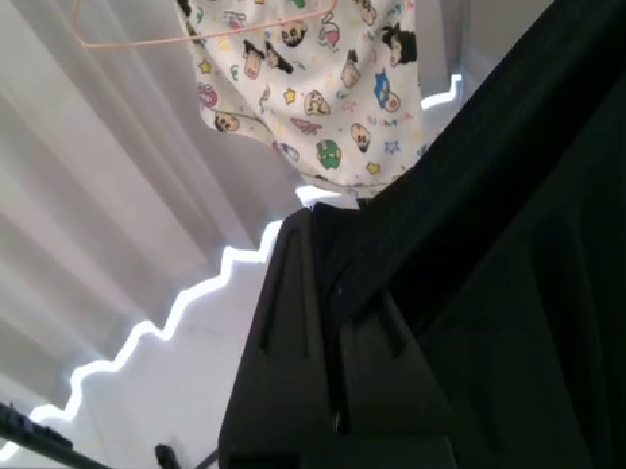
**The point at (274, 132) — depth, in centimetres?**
74.8

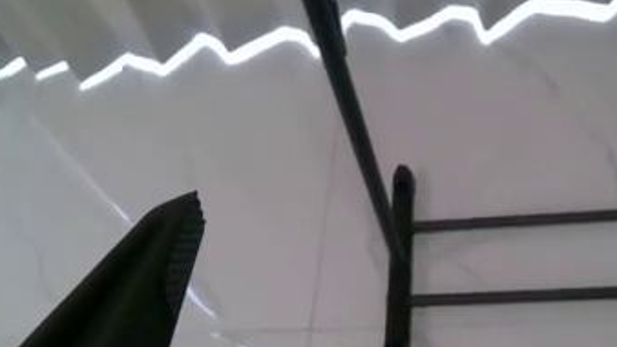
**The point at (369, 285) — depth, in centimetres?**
96.9

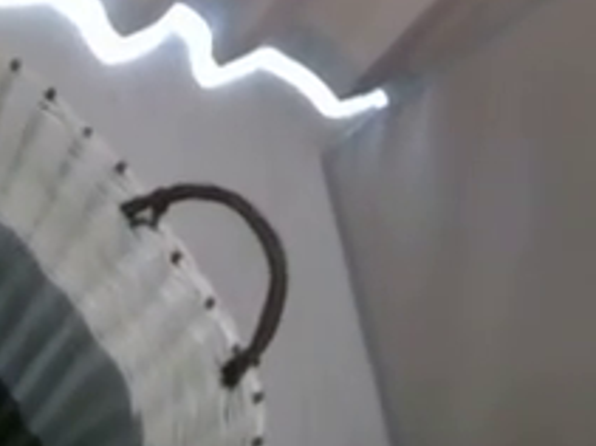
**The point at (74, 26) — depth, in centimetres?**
129.6

